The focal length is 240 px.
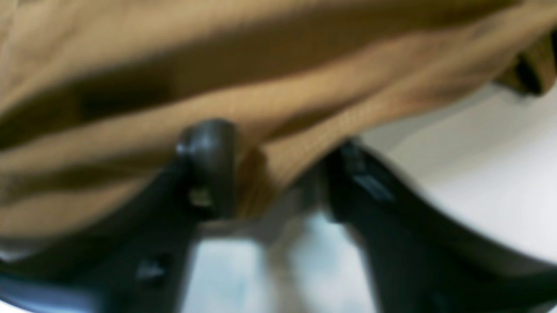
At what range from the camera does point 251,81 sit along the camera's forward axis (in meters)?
0.110

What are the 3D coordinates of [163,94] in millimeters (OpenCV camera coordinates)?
(-57, -30, 117)

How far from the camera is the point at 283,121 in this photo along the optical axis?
0.103m

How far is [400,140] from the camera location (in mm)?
98

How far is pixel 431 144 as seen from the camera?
0.100m

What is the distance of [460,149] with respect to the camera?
0.098m

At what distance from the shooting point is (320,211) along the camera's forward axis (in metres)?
0.113

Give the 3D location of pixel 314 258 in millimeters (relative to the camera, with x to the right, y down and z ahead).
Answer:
(17, 49, 114)

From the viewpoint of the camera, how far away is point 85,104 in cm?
12.3

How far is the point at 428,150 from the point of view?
10.0 cm

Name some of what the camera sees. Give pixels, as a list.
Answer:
- t-shirt [261, 56]
